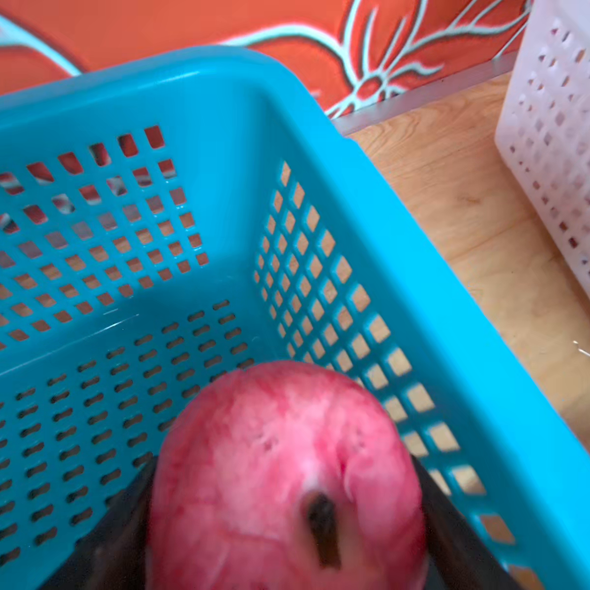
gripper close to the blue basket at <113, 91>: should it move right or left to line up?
left
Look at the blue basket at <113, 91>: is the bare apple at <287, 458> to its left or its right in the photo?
right
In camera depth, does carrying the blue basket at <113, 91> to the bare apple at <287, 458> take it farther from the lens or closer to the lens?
closer
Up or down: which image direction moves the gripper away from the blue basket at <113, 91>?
down
